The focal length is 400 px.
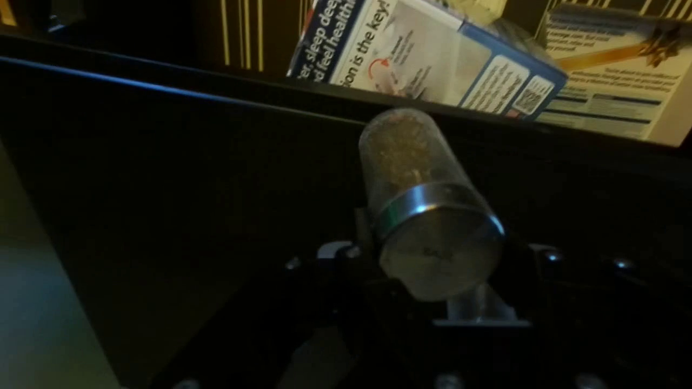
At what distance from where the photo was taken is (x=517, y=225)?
29.2cm

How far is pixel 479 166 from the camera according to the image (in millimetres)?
267

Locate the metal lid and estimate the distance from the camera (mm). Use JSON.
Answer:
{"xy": [440, 257], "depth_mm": 143}

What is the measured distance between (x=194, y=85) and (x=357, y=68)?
113 mm

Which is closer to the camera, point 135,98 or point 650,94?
point 135,98

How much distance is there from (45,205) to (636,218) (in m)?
0.468

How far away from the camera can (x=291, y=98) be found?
9.91 inches

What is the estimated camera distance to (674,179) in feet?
0.838

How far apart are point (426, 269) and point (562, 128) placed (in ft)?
0.573

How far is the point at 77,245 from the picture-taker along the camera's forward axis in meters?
0.371

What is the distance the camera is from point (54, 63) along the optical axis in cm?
25.9

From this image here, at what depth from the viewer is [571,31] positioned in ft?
1.269

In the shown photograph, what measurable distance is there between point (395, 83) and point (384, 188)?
0.160m

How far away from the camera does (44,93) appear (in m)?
0.273

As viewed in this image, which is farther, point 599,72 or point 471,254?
point 599,72

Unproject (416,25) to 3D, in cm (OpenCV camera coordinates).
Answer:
(4.6, -11.6, 27.0)

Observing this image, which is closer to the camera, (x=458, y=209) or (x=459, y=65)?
(x=458, y=209)

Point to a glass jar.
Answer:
[427,202]

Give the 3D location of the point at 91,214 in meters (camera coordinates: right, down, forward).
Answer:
(-0.222, 0.016, 0.341)
